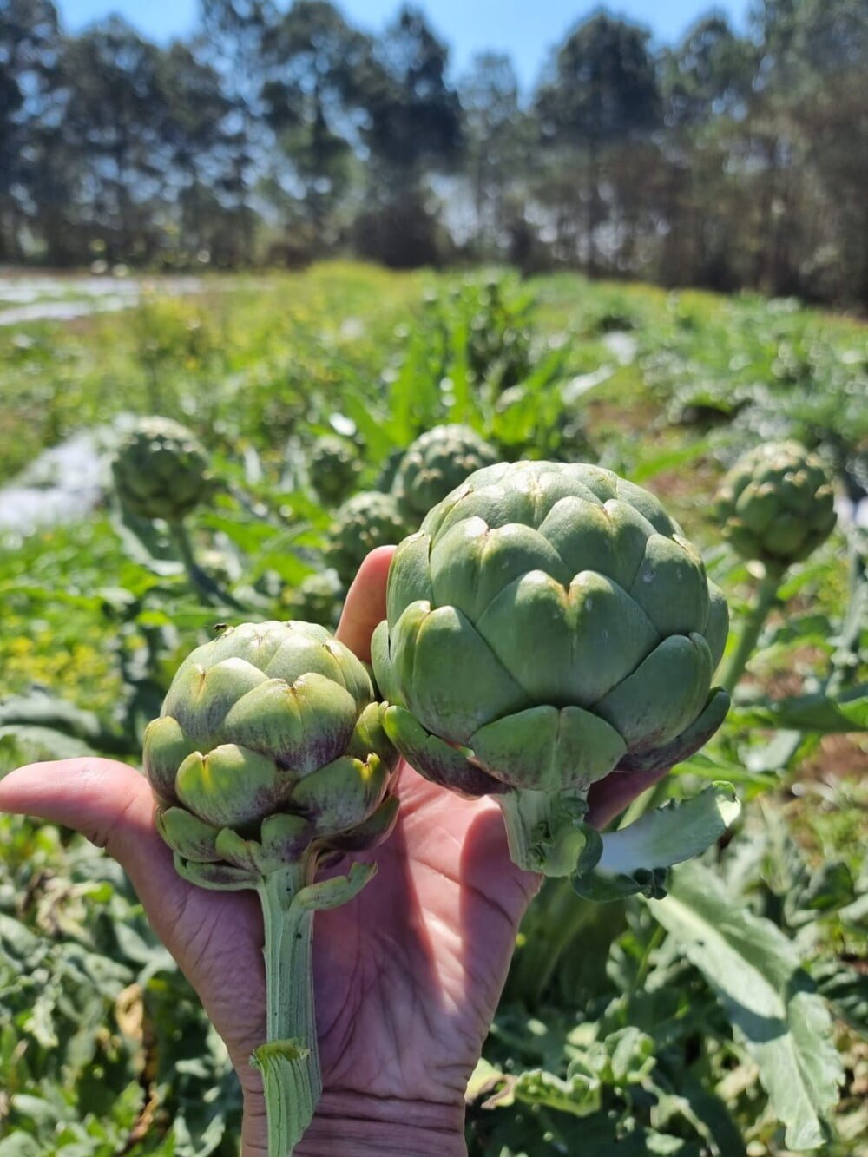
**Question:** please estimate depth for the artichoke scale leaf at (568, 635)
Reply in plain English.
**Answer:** Its depth is about 34.0 cm.

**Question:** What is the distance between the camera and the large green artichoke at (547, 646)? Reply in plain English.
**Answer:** 34.1 cm from the camera.

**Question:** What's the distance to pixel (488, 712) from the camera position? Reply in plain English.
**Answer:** Maybe 34.6 cm.

